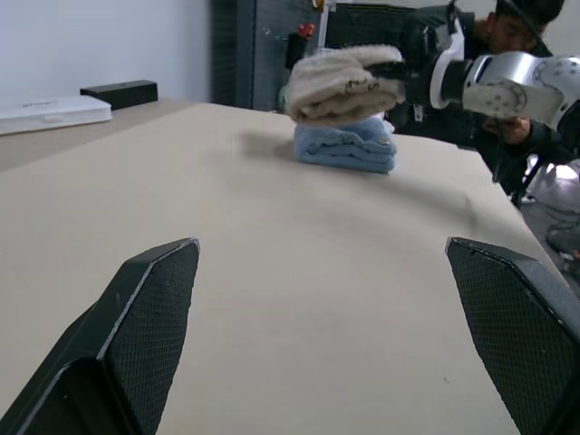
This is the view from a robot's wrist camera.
- what is distance of pixel (256,343) to the camera
I need it in cm. Answer in a sentence.
- From where the picture was taken, pixel (256,343) is about 21 centimetres away.
- What is the depth value of the towel at (340,82) (cm)? Answer in a sentence.
- The distance between the camera and the towel at (340,82) comes out to 45 centimetres.
- pixel (463,80) vs pixel (501,267), which is further away
Answer in a sentence.
- Between pixel (463,80) and pixel (501,267), the object deeper in the scene is pixel (463,80).
- In this picture, how far from the camera is pixel (525,417) (cm)? Answer in a sentence.
- The photo places pixel (525,417) at a depth of 7 centimetres.
- camera to pixel (496,251) distance pls
I need it in cm. Answer in a sentence.
- The distance between the lens and pixel (496,251) is 8 centimetres.
